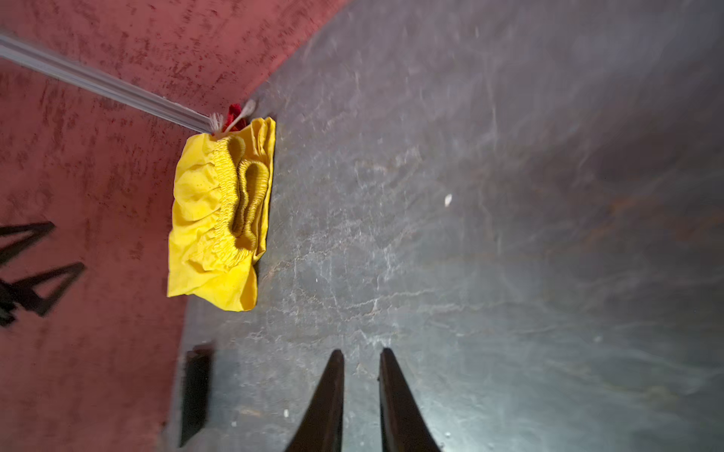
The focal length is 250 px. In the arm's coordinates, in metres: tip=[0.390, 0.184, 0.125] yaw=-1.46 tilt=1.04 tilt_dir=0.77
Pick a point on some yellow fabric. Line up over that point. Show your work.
Yellow fabric: pixel (224, 168)
Going straight down, the gripper lands at: (474, 335)
Error right in the picture ~ -0.344 m
Error up in the picture ~ 0.215 m
Picture right, in the arm's axes = (cos(yaw), sin(yaw)) = (cos(-1.46), sin(-1.46)) = (0.111, -0.994)
Picture up, in the arm's axes = (-sin(yaw), cos(yaw)) = (0.994, 0.111)
Move = error right * picture right + error up * picture up = -0.344 * (0.111, -0.994) + 0.215 * (0.994, 0.111) = (0.176, 0.366) m
Goal = tip + move = (0.390, 0.184) + (0.176, 0.366) = (0.566, 0.550) m
Length of the move = sqrt(0.176**2 + 0.366**2) = 0.406 m
Lined up before moving (within 0.02 m)? 0.406 >= 0.02, so no
